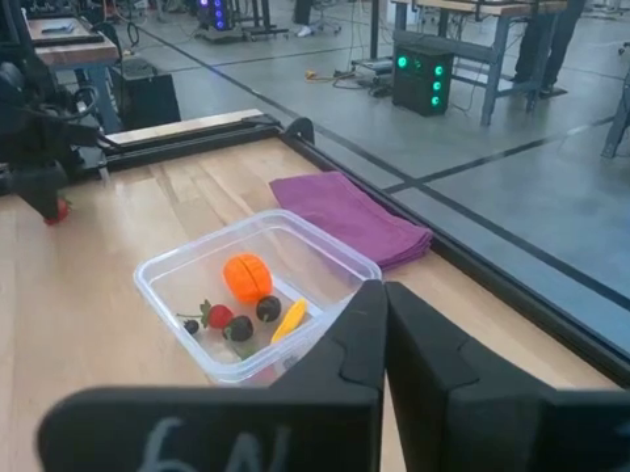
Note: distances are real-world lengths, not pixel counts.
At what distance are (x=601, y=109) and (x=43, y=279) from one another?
4.259m

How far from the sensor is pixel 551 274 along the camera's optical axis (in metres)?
1.769

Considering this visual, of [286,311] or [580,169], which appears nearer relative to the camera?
[286,311]

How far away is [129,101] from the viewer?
2302 mm

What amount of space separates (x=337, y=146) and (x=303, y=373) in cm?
299.7

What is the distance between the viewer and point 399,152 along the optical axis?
9.404 feet

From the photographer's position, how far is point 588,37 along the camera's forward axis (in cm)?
519.3

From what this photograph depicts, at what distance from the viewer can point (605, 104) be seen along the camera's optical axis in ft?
11.874

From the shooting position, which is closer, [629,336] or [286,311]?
[286,311]

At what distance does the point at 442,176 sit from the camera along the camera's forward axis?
2573 millimetres

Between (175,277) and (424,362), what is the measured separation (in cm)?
37.2

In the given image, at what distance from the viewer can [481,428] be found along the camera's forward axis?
4.6 cm

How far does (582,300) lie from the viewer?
1.635m

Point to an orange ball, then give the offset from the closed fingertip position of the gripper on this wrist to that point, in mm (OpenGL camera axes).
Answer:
(247, 277), offset (-83, -22, -309)

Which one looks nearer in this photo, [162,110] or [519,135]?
[162,110]

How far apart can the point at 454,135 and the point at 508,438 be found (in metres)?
3.327

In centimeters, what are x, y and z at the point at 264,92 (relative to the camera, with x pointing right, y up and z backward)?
(-47.1, 136.5, -406.7)

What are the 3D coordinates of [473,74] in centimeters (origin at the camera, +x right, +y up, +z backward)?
(137.2, 140.4, -357.2)
